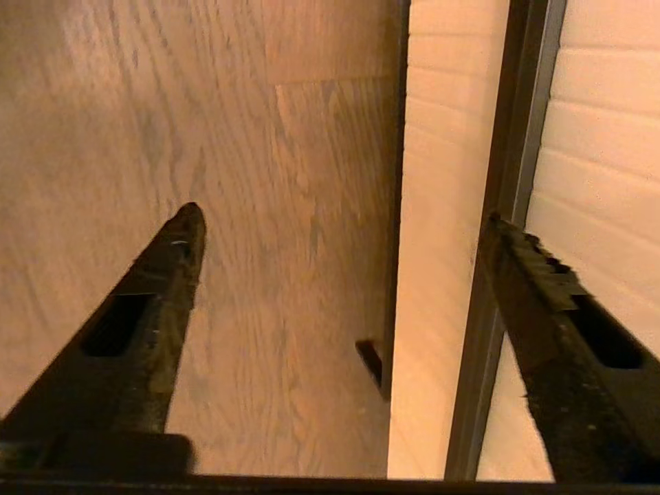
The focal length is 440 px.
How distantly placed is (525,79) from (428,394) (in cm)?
27.3

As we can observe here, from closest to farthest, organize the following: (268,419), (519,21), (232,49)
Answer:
1. (519,21)
2. (232,49)
3. (268,419)

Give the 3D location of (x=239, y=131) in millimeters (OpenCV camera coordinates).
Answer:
(-88, -111, 422)

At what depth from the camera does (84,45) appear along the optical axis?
0.355m

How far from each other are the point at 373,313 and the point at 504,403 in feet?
0.986

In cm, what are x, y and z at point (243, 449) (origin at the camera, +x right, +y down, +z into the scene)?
(-12.3, 28.3, 61.1)

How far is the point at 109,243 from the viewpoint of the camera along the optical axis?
17.11 inches

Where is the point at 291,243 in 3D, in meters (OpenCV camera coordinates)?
(-0.044, -0.005, 0.493)

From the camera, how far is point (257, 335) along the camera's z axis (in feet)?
1.758

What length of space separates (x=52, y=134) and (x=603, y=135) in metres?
0.410

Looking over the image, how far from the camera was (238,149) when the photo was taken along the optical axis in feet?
1.410

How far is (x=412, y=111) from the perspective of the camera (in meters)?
0.336

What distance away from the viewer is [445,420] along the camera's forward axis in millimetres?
359

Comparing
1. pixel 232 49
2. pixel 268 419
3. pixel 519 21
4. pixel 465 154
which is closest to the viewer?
pixel 519 21

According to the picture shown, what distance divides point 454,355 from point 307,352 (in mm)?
273

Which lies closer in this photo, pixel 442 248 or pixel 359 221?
pixel 442 248

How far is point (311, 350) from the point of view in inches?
22.41

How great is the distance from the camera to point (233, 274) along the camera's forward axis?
489 millimetres

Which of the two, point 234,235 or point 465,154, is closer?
point 465,154

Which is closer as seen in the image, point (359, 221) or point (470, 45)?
point (470, 45)

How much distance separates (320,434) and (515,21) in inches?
23.11

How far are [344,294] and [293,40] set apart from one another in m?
0.288

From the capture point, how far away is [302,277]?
516 mm
